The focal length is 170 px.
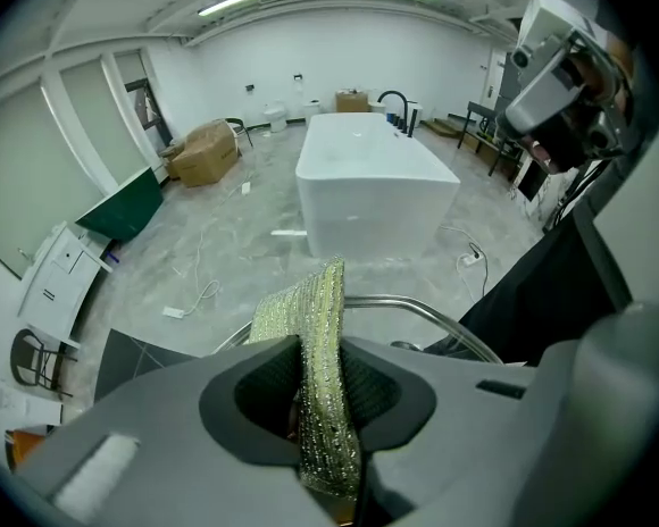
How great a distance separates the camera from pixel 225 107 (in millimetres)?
2792

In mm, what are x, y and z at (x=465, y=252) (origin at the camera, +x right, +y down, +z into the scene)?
(1023, -70, 1120)

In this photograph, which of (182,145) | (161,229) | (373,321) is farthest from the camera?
(182,145)

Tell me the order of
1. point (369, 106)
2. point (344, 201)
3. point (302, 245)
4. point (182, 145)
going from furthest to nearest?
1. point (369, 106)
2. point (182, 145)
3. point (302, 245)
4. point (344, 201)

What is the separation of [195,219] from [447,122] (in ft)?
17.883

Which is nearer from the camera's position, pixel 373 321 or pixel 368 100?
pixel 373 321

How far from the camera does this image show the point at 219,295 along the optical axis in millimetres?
985

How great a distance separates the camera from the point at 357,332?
0.874 meters

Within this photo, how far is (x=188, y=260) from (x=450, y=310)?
191.9 cm

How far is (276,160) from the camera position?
2.060m

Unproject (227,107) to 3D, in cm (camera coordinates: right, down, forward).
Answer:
(-241.9, -381.4, 281.3)

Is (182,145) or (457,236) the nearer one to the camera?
(457,236)

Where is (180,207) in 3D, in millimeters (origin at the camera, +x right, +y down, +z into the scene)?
(-1840, -685, 1616)

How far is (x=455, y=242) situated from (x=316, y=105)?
3791 mm

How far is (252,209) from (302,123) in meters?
3.374

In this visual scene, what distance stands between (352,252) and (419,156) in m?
0.687

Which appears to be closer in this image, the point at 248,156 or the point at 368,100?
the point at 248,156

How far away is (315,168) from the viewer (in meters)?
0.713

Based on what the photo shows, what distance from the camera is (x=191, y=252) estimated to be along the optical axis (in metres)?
1.200

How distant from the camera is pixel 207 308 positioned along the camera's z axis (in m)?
0.936

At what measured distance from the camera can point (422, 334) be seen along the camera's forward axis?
84.8 centimetres

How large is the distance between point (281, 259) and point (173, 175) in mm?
2815

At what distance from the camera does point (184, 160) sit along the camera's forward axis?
1.529 metres
